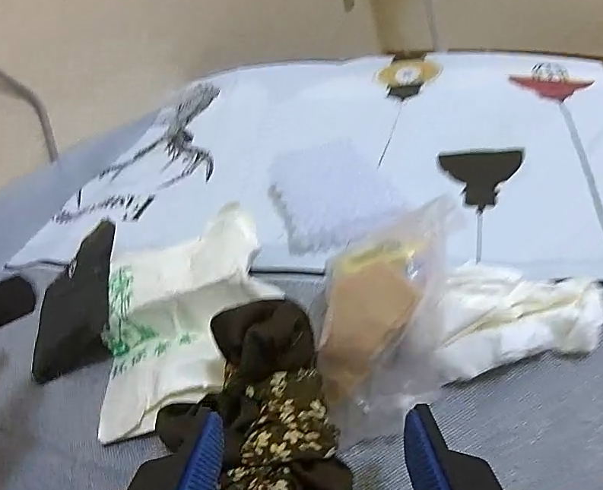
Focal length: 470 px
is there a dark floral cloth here yes
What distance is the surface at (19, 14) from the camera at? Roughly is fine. 33 cm
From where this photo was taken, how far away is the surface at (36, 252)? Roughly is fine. 34 cm
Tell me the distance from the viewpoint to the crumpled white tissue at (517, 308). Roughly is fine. 16 cm
